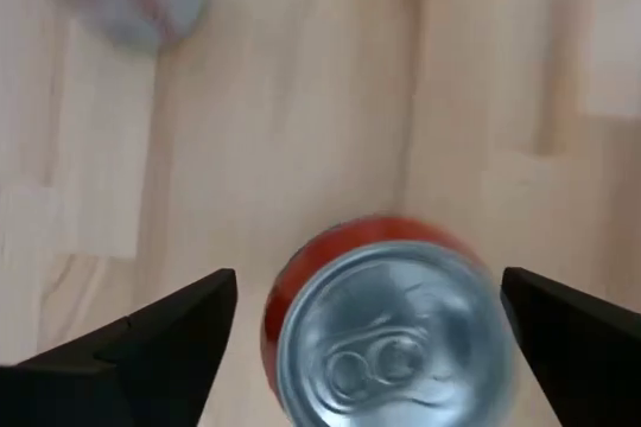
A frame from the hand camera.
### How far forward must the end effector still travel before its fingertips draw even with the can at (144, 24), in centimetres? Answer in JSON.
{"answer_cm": 9.6}

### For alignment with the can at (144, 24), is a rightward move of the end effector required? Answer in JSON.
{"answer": false}

